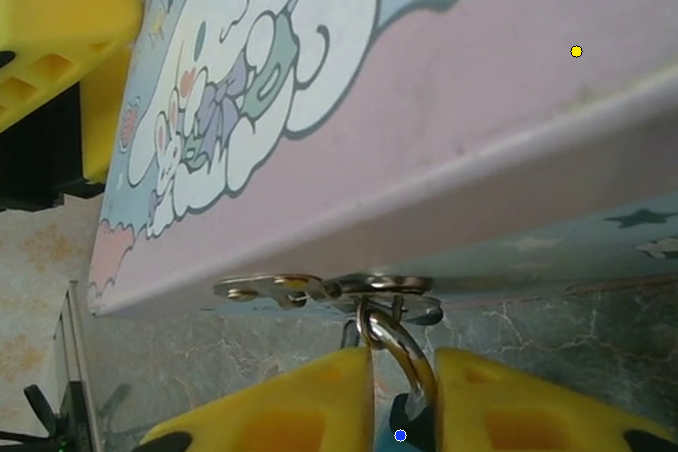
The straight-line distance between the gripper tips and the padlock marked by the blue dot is 16 mm.
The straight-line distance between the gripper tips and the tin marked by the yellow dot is 75 mm.
